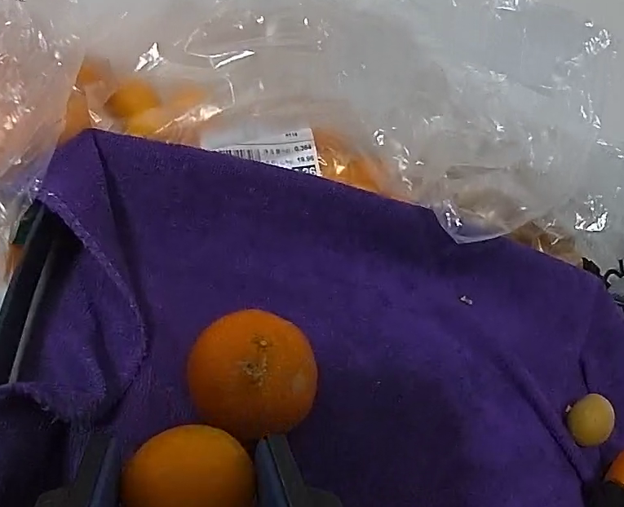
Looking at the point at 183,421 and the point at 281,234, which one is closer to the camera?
the point at 183,421

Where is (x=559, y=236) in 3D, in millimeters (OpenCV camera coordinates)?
(183, -17, 336)

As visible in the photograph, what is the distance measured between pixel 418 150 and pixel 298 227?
0.087 m

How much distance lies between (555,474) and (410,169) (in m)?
0.165

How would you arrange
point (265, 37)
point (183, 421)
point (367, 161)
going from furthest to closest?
1. point (367, 161)
2. point (265, 37)
3. point (183, 421)

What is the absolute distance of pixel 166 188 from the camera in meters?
0.203

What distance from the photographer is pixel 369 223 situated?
0.238m

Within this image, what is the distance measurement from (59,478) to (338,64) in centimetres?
23.3

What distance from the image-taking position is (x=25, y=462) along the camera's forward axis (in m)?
0.097

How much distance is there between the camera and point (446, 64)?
287 millimetres

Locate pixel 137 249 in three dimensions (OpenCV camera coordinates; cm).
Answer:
(-6.9, -0.2, 19.2)

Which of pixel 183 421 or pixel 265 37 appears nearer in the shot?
pixel 183 421

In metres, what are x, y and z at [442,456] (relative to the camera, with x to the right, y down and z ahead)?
(0.054, 0.075, 0.179)

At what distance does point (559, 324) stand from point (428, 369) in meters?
0.117

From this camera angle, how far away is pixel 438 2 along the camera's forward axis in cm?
25.8

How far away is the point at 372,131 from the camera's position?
26.2cm

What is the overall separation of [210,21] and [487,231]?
6.87 inches

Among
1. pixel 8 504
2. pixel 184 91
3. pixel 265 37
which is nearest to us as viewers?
pixel 8 504

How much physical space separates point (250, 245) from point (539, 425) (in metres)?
0.163

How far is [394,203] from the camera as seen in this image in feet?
0.792

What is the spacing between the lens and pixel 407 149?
0.864 feet

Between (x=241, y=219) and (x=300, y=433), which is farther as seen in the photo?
(x=241, y=219)

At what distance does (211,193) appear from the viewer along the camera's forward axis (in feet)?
0.692
